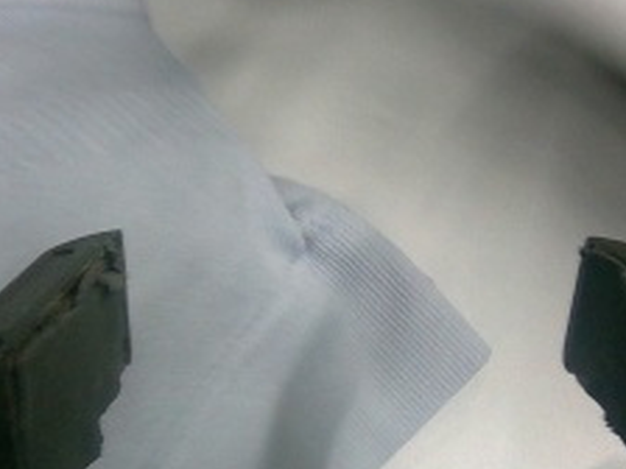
depth of the garment at (x=373, y=322): 0.169 m
the spot at pixel (x=560, y=462) depth: 0.181 m
camera-nearest of the spot at pixel (x=210, y=341) and the spot at pixel (x=482, y=361): The spot at pixel (x=210, y=341)
the spot at pixel (x=222, y=286) range from camera: 0.158 m
